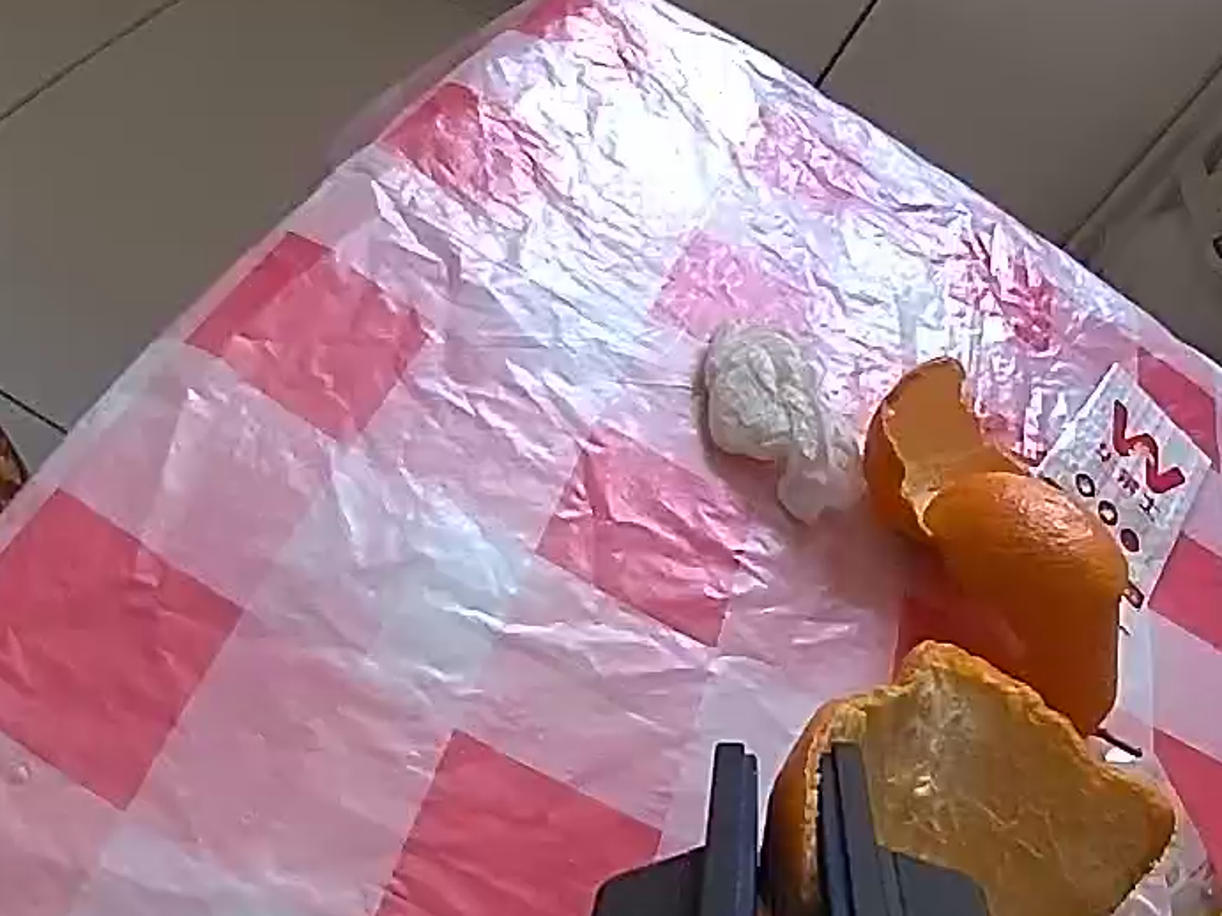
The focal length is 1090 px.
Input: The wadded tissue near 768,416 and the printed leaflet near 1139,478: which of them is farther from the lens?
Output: the printed leaflet
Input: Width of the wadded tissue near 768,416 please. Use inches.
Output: 1.6 inches
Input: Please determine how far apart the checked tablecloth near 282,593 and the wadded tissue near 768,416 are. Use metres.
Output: 0.161 metres
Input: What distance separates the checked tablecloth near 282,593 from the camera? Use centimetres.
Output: 23.3 centimetres
